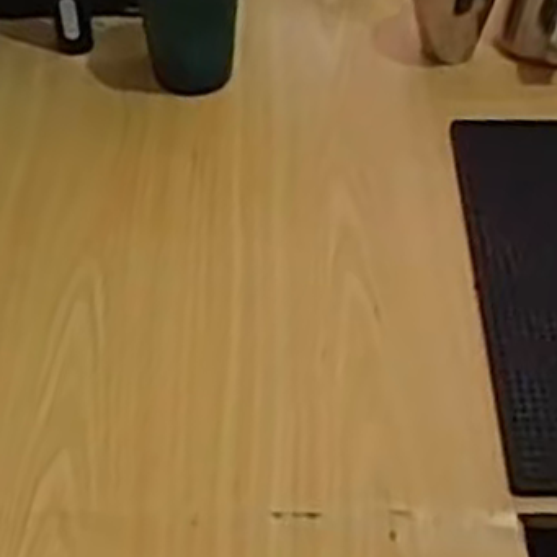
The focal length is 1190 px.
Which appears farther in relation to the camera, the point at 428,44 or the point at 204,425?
the point at 428,44

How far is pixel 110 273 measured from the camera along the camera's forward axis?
76.0 centimetres

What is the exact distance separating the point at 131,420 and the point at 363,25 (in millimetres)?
403

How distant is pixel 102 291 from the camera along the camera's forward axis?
2.468 feet

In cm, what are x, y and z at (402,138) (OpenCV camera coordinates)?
(8.8, -10.0, 84.4)

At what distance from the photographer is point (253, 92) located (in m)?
0.87

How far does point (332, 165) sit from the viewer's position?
82.8 cm

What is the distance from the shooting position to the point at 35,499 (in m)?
0.64

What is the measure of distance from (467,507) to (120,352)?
0.22 metres

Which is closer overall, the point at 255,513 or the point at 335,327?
the point at 255,513

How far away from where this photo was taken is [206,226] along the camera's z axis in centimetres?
78.4

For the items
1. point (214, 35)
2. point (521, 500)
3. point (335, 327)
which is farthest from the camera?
point (214, 35)

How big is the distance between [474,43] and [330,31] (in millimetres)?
112

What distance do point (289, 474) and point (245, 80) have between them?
328 mm

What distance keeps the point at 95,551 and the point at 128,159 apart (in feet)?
0.96

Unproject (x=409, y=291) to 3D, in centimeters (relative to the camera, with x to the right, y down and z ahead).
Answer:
(7.9, 0.7, 73.3)

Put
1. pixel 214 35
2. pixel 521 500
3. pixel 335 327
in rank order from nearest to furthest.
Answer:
pixel 521 500 < pixel 335 327 < pixel 214 35

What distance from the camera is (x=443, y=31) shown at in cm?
86.1

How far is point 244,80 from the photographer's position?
34.06 inches

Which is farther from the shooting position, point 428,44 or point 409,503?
point 428,44

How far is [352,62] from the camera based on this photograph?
89.4cm

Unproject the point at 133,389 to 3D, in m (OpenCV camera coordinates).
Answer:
(-0.084, 0.064, 0.696)

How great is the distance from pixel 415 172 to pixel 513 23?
16.7cm
